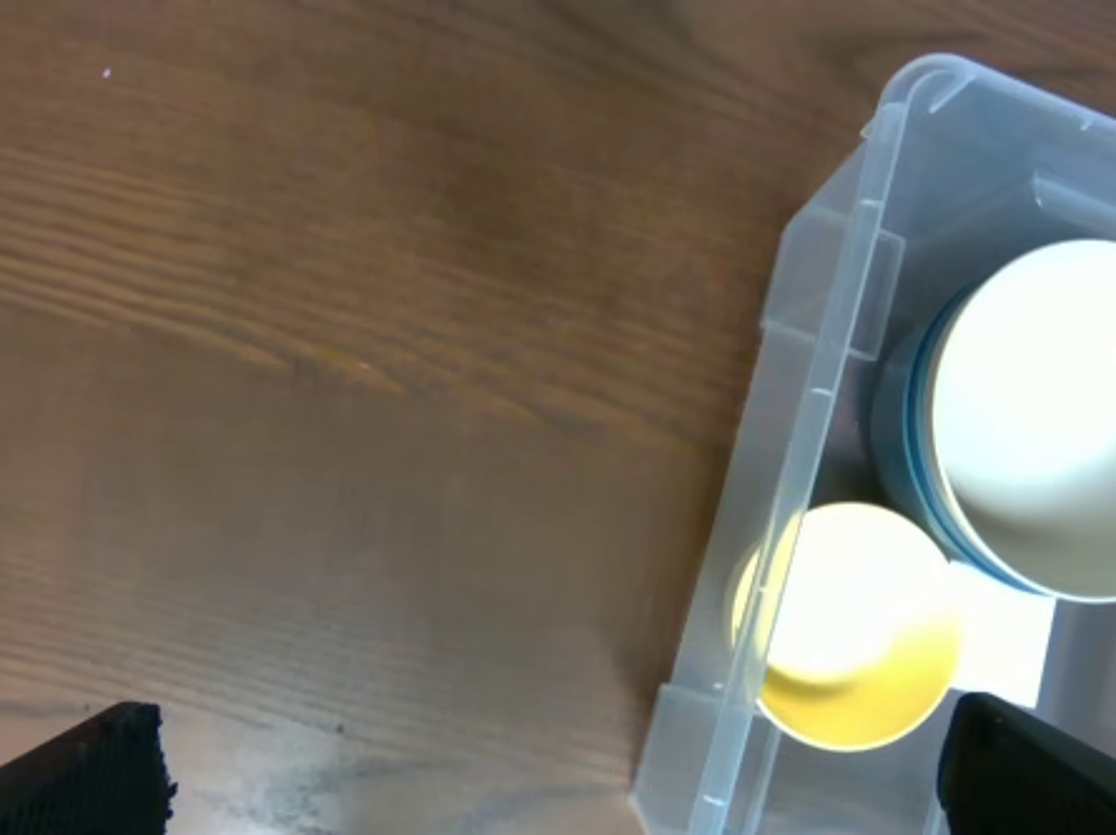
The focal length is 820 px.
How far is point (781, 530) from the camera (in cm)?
31.6
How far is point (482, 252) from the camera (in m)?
0.441
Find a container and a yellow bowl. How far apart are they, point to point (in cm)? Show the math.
Container: at (991, 171), depth ~ 38.6 cm
Yellow bowl: at (846, 703), depth ~ 41.9 cm
Gap in the image plane ~ 27.0 cm
Depth gap = 41.9 - 38.6 = 3.3 cm
Straight-line distance = sqrt(gap in the image plane**2 + depth gap**2) = sqrt(27.0**2 + 3.3**2) = 27.2 cm
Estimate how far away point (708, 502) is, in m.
0.455
